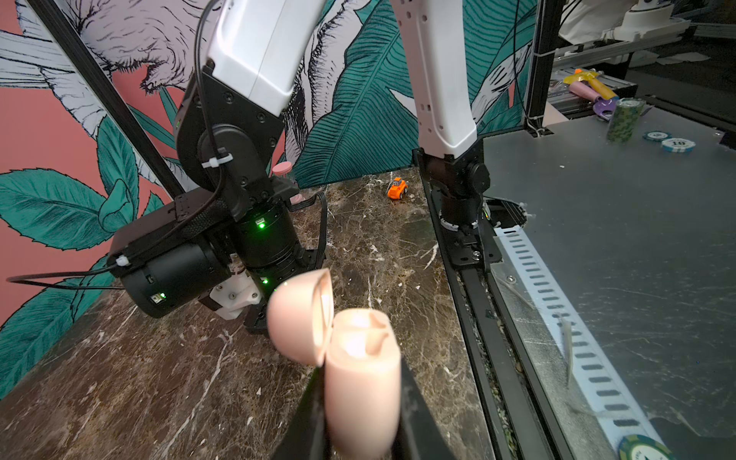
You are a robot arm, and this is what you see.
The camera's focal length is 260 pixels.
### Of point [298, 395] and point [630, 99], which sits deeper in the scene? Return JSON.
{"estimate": "point [630, 99]"}

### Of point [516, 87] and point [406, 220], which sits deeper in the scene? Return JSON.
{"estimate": "point [516, 87]"}

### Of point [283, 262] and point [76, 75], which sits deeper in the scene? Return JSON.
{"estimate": "point [76, 75]"}

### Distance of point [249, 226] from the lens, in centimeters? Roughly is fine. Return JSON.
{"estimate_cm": 21}

